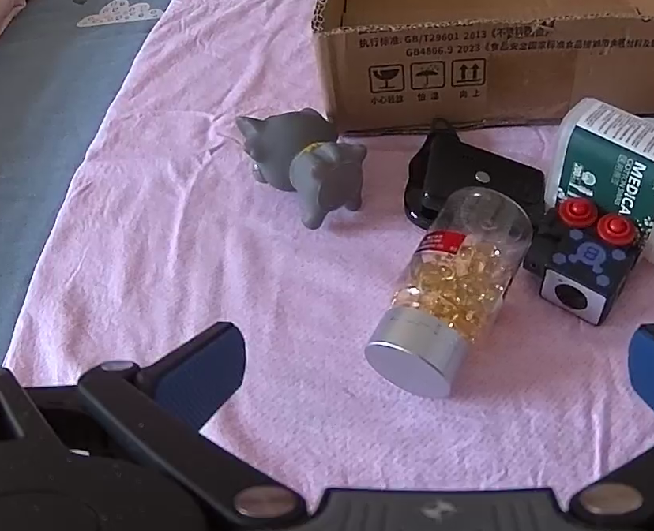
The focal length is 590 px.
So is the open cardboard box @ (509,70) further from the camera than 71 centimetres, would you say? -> Nope
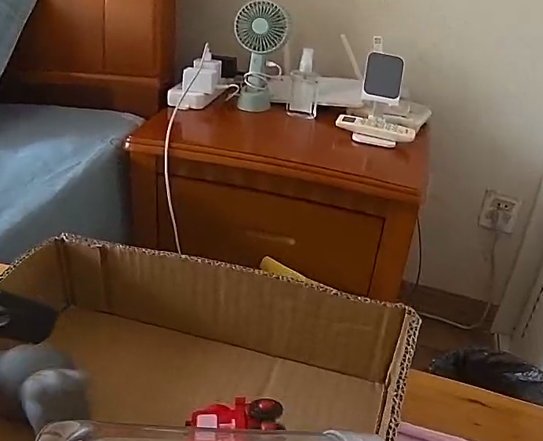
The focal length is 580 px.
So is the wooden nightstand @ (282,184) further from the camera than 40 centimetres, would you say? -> Yep
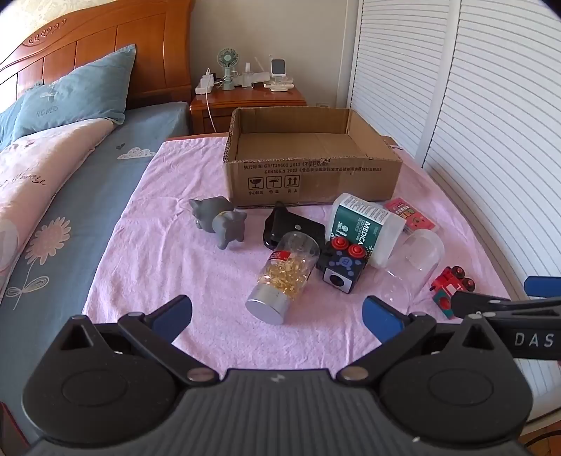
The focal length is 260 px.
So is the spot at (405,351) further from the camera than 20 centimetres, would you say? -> Nope
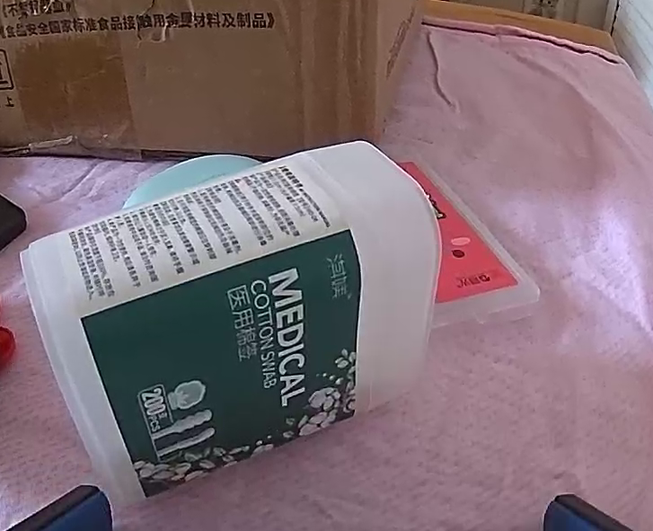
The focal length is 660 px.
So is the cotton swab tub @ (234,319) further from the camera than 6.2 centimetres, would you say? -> Yep
